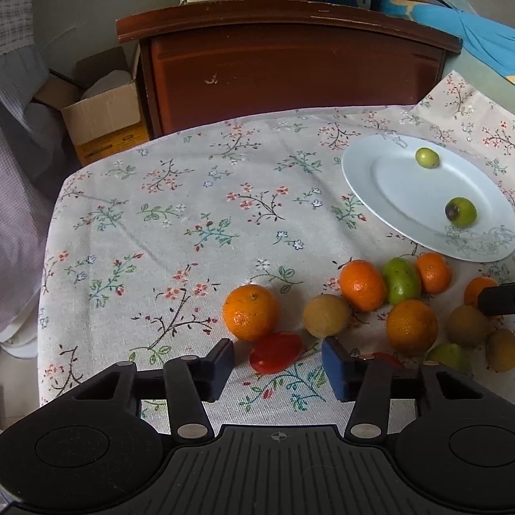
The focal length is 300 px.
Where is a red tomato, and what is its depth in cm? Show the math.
Location: (275, 352)
Opposite edges: (250, 366), (301, 338)
Apparent size = √((301 − 250)² + (366 − 338)²) = 58 px
Actual size ≈ 3.2 cm
Distance = focal length × actual size / apparent size = 300 × 3.2 / 58 = 16.6 cm
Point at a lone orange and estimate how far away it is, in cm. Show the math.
Location: (251, 312)
Opposite edges: (226, 328), (274, 296)
Apparent size = √((274 − 226)² + (328 − 296)²) = 58 px
Actual size ≈ 3.2 cm
Distance = focal length × actual size / apparent size = 300 × 3.2 / 58 = 16.6 cm
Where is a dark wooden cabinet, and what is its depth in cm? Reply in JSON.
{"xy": [290, 67], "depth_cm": 29.4}
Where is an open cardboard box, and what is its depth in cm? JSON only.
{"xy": [101, 115], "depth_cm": 33.5}
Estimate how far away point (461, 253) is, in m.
0.20
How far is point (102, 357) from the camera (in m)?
0.16
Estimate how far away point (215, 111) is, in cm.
30.8
